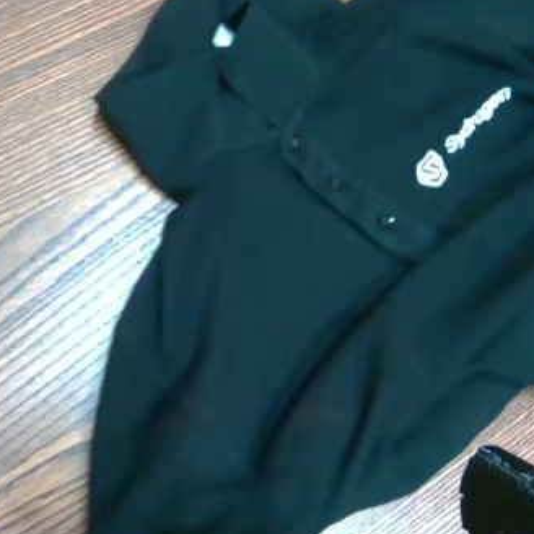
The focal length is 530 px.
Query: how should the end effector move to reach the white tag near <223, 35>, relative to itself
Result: 0.5 centimeters to the right / 6.3 centimeters up / 29.7 centimeters forward.
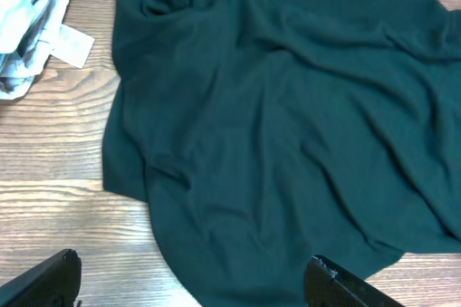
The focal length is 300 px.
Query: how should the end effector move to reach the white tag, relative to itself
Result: 13.4 centimeters to the left / 4.6 centimeters up / 27.7 centimeters forward.
